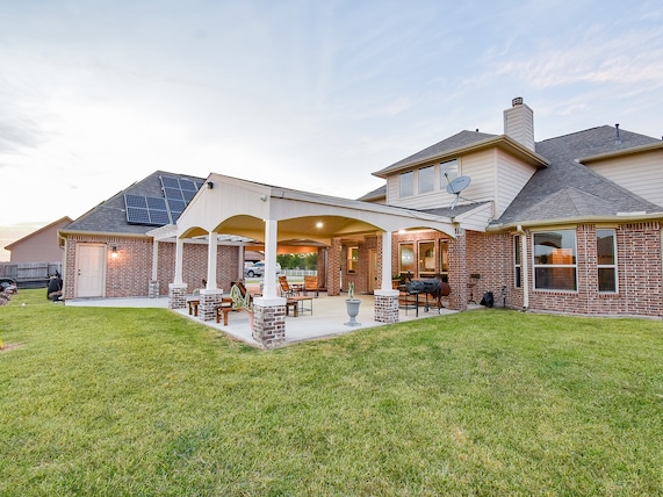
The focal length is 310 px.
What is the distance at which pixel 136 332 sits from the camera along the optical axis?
7639 millimetres

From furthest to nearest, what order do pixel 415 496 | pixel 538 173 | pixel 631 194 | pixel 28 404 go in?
pixel 538 173
pixel 631 194
pixel 28 404
pixel 415 496

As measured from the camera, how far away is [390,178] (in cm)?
1489

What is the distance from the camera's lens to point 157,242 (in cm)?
1544

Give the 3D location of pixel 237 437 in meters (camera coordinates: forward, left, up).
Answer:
(3.04, 0.89, -1.80)

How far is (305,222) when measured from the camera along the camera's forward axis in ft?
34.3

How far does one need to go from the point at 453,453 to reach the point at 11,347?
26.7ft

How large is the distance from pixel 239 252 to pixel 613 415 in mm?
16485

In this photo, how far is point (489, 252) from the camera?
11526mm

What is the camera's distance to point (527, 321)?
840 centimetres

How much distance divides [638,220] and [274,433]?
11.1 m

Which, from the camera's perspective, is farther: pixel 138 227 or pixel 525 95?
pixel 138 227

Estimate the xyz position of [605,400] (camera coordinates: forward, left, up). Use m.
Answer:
(3.63, -3.29, -1.82)

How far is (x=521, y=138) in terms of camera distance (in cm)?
1280

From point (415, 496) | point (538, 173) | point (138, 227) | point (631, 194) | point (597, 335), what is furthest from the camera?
point (138, 227)

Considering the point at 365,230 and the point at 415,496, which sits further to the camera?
the point at 365,230

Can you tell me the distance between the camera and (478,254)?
38.7ft

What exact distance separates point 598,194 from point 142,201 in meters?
19.9

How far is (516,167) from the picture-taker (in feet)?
40.6

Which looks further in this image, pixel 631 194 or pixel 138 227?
pixel 138 227

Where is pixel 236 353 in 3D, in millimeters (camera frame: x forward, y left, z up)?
(5916, 1746, -1948)

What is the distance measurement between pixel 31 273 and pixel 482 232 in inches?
1096

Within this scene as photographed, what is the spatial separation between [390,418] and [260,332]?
12.0 ft
